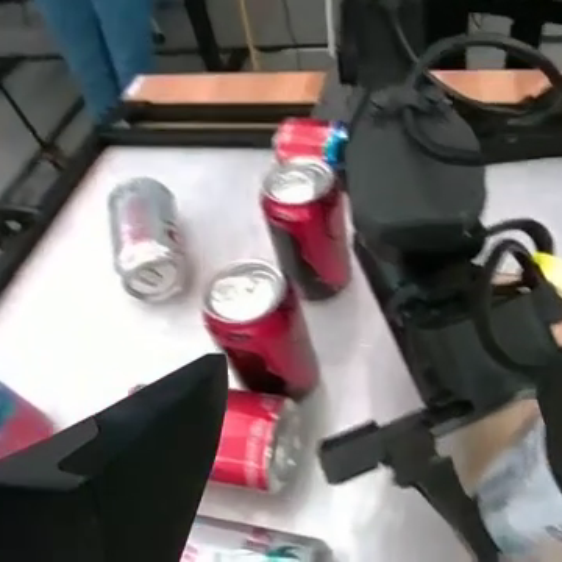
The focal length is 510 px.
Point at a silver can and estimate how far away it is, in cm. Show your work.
Location: (149, 256)
Edges: (113, 246), (178, 233)
Apparent span = sqrt((178 - 113)**2 + (246 - 233)**2) = 66 px
Actual span ~ 5.9 cm
Distance from the camera = focal length * actual span / apparent span = 510 * 5.9 / 66 = 45.6 cm
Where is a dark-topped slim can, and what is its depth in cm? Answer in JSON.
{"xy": [253, 314], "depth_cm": 31.6}
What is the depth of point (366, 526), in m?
0.35
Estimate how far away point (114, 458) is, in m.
0.06
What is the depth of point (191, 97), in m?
0.70
